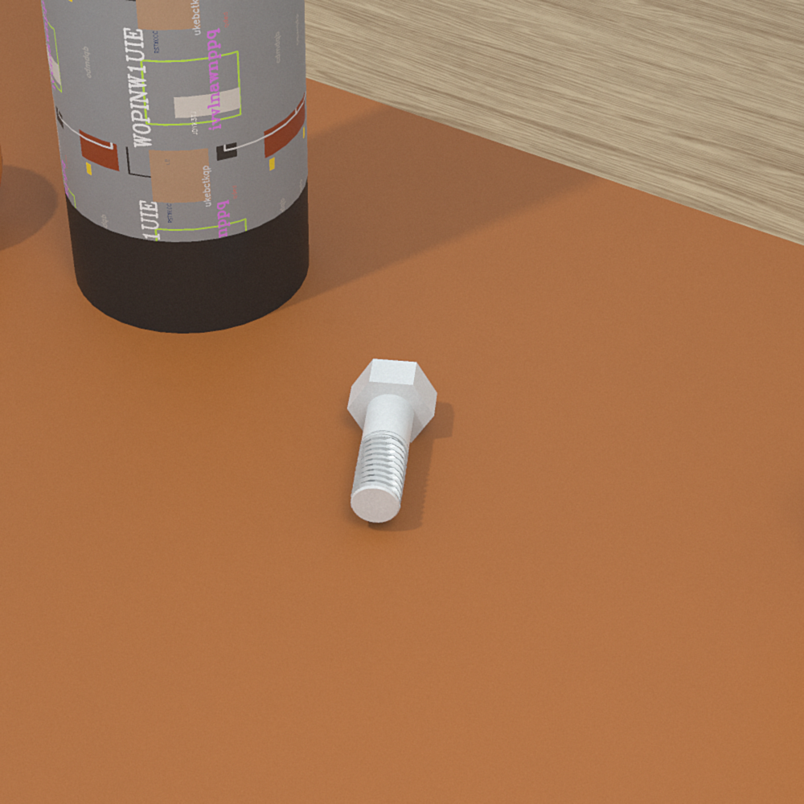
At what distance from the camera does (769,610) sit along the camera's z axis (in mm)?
539

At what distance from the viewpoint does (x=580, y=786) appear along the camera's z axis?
1.597 feet

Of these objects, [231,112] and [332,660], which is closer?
[332,660]

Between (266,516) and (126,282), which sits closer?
(266,516)

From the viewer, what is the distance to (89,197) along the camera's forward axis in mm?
614

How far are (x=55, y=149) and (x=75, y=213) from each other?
110 mm

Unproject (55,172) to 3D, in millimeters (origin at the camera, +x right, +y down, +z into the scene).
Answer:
(-140, -93, 717)

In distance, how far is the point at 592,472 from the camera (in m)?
0.58

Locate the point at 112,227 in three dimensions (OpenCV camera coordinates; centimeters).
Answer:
(-10.0, -6.0, 61.5)

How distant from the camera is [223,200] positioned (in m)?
0.60

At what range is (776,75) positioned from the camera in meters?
2.27

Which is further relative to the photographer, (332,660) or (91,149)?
(91,149)

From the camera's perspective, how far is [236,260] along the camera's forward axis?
2.046 ft

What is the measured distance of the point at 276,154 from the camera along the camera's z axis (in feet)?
2.00

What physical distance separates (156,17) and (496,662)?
0.23m

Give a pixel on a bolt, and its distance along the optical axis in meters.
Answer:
(387, 432), 0.568 meters

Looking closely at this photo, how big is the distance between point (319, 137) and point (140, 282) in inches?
5.75

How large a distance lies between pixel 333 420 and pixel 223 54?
0.13 meters
